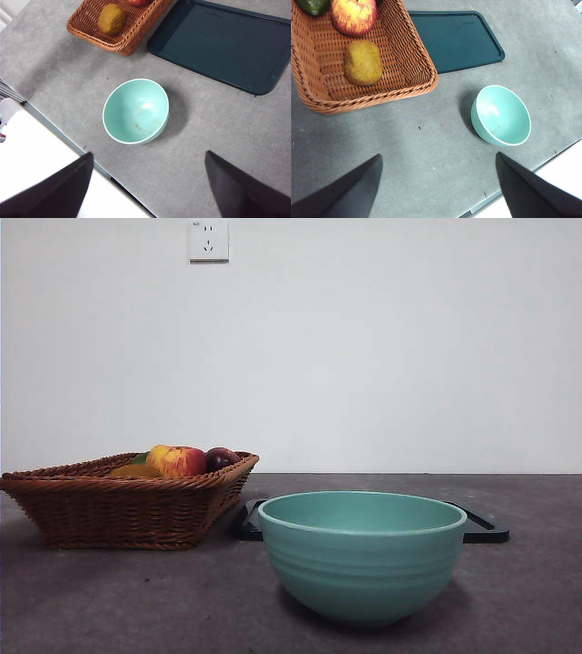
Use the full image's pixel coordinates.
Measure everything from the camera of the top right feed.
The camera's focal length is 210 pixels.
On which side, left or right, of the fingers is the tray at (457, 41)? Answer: Right, that's it.
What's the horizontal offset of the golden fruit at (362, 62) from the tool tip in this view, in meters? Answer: I'd say 0.114 meters to the left.
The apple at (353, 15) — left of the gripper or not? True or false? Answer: True.
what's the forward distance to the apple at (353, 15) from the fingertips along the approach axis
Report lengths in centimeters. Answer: Approximately 24.5 centimeters.
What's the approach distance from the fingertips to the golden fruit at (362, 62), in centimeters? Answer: About 20.2 centimeters.
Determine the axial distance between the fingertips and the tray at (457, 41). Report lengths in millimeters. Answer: 411 millimeters in the pointing direction.
